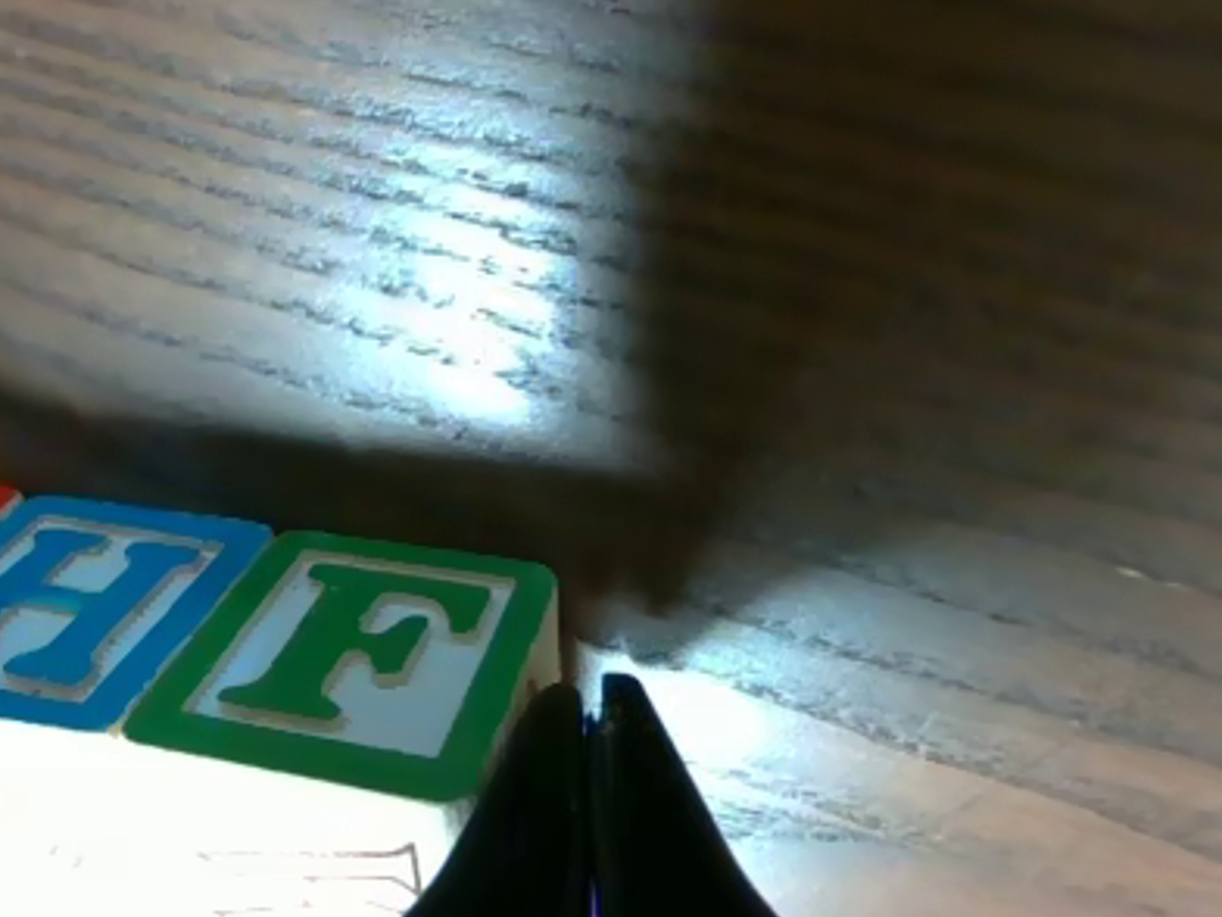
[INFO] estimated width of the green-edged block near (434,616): 1.2 inches
